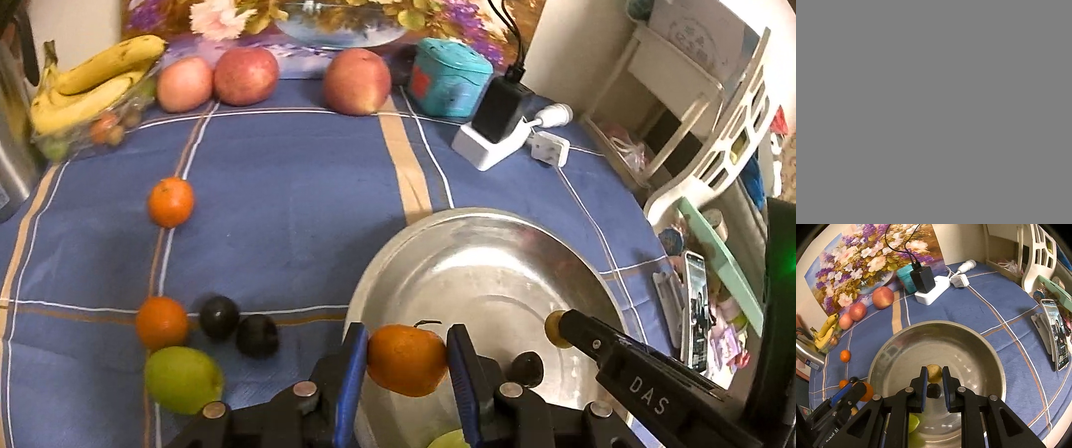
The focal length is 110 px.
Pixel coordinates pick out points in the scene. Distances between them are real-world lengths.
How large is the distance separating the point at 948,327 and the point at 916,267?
0.545ft

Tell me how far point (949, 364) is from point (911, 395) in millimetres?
115

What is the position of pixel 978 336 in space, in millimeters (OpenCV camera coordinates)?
(72, -10, 157)

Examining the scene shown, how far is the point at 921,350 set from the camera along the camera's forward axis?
0.671 ft

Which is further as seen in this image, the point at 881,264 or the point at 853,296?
the point at 853,296

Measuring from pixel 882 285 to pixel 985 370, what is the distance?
42.4 cm

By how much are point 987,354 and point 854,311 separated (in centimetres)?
42.2

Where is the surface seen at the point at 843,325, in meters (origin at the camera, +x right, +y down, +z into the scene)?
(-0.360, -0.069, 0.306)

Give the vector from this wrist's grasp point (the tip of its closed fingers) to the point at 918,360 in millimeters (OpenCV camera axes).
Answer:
(-30, -2, 67)

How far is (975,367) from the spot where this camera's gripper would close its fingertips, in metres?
0.077

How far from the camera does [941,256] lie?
30.1 cm

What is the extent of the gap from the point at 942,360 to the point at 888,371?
11.0 centimetres

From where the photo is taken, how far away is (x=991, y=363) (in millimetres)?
140

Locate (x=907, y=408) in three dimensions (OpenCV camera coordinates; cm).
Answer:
(-1.9, 4.8, 6.5)

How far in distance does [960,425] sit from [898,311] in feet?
1.003

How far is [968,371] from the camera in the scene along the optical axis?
0.538 ft

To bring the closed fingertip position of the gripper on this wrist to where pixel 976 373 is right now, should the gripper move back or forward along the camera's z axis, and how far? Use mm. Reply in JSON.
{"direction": "forward", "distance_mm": 28}

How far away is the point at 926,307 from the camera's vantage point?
264mm

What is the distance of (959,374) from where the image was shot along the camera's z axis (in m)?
0.167

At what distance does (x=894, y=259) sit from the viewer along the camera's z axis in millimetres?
271

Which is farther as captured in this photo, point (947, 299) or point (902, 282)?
point (902, 282)

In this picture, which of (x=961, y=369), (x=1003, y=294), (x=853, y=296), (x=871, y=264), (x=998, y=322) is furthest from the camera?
(x=853, y=296)

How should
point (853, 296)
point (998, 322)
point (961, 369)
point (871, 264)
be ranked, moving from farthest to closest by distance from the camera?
1. point (853, 296)
2. point (871, 264)
3. point (998, 322)
4. point (961, 369)

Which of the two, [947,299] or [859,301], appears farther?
[859,301]

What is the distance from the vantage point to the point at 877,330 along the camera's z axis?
26.5cm

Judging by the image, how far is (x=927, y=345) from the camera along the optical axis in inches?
8.08

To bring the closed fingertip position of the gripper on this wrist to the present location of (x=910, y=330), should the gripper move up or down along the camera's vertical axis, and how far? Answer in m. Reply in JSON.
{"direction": "up", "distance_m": 0.060}
